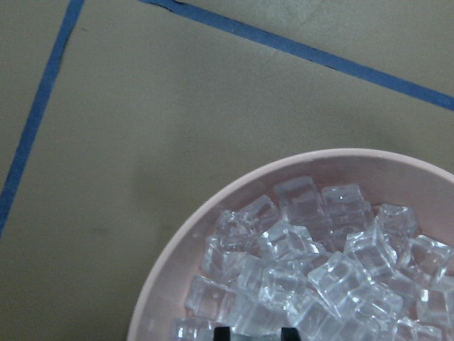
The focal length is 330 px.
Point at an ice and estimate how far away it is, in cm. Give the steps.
Pixel: (210, 300)
Edges: (189, 292), (230, 308)
Apparent size = sqrt((230 - 189)^2 + (308 - 292)^2) = 44 px
Real size: about 2.8 cm
Distance from the camera = focal length * real size / apparent size = 330 * 2.8 / 44 = 21.0 cm
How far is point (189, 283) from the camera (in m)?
0.200
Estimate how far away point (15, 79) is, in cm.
23.6
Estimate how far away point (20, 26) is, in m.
0.236
